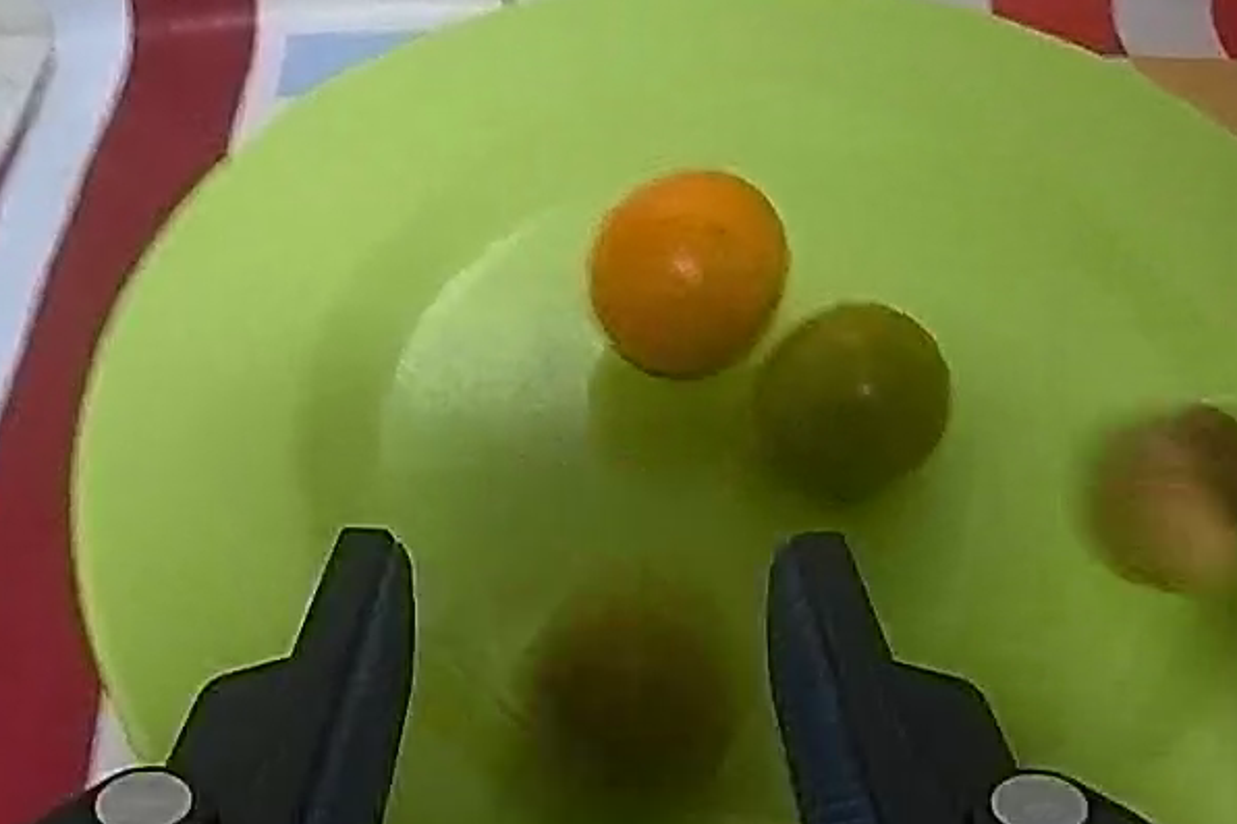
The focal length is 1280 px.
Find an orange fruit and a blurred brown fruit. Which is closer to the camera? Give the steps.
Orange fruit: pixel (688, 268), depth ≈ 19.3 cm
Blurred brown fruit: pixel (1186, 497), depth ≈ 16.8 cm
Compare the depths: 16.8 < 19.3
Answer: blurred brown fruit
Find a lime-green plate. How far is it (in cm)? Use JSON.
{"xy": [1020, 123], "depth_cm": 24.0}
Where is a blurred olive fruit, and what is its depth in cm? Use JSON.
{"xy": [625, 683], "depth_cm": 15.1}
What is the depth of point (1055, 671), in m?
0.165
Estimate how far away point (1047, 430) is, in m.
0.197
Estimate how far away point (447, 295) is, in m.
0.217
